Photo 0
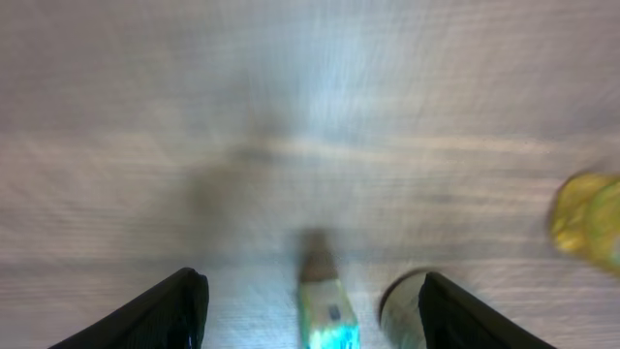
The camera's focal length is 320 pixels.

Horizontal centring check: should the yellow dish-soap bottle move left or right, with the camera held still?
left
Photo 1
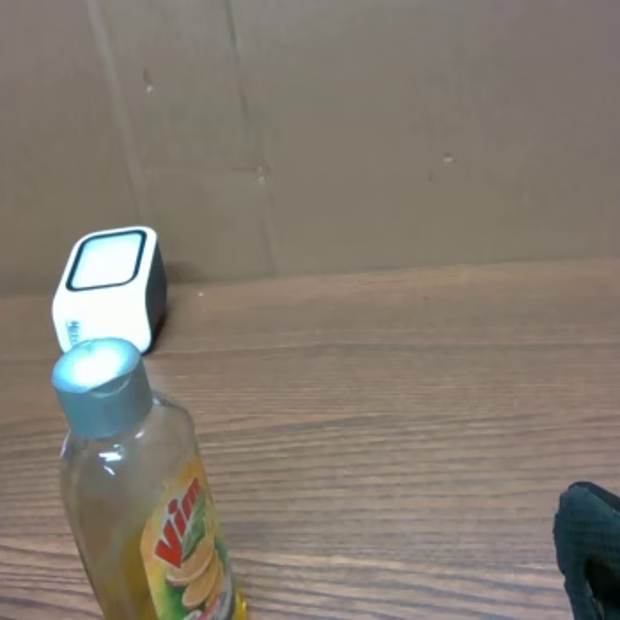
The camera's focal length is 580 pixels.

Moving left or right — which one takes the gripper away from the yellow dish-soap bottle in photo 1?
right
